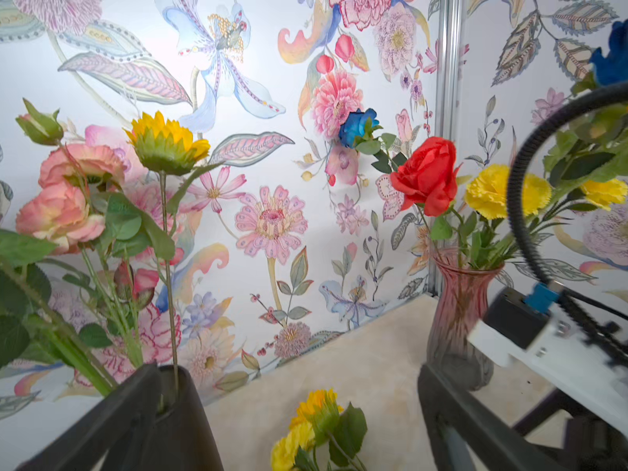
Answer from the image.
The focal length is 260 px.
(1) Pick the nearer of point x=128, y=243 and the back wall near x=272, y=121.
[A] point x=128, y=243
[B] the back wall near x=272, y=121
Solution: A
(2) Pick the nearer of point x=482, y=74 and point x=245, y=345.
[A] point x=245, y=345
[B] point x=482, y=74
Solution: A
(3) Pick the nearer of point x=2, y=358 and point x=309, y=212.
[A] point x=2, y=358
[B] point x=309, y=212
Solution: A
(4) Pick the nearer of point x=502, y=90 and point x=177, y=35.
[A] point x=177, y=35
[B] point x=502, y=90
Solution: A
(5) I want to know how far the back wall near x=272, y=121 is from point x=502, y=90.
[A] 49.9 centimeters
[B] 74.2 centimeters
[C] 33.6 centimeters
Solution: A
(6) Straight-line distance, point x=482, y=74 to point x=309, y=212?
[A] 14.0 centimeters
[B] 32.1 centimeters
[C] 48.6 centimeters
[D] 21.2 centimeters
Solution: C
